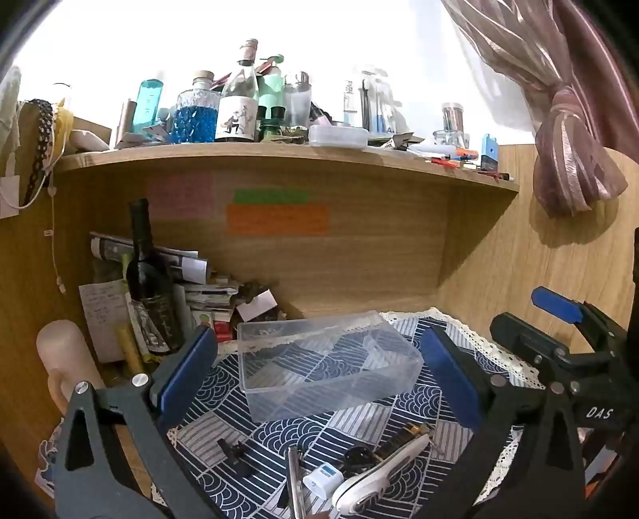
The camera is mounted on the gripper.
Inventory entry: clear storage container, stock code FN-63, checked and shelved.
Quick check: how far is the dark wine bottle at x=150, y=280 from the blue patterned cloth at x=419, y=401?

0.428 m

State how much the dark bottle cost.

I can't tell its price from the photo.

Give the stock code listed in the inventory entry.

The stock code is FN-63.

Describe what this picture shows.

Two dark gripper jaws reach toward a clear plastic container on a patterned cloth, with a dark bottle and papers behind it and a curved wooden shelf of bottles and toiletries above.

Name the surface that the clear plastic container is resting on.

A blue and white patterned cloth

